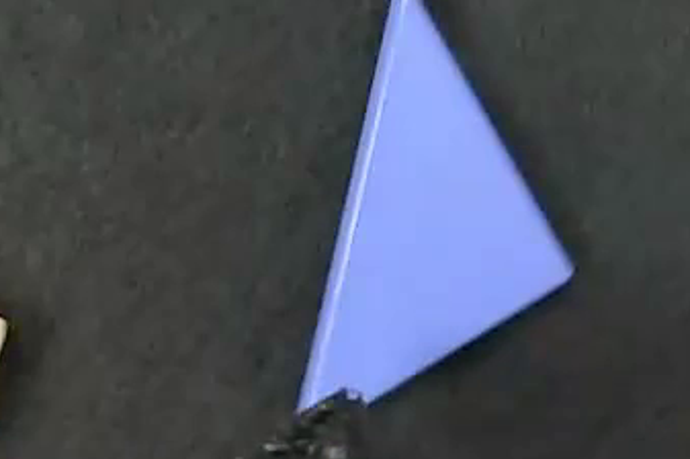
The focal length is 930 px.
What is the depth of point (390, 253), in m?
0.136
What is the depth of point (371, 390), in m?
0.141
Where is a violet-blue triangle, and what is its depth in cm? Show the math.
Location: (430, 218)
Edges: (347, 191), (559, 240)
Apparent size = sqrt((559 - 347)**2 + (240 - 191)**2) = 218 px
Real size ~ 3.3 cm
Depth = focal length * real size / apparent size = 930 * 3.3 / 218 = 14.1 cm
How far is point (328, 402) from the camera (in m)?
0.123
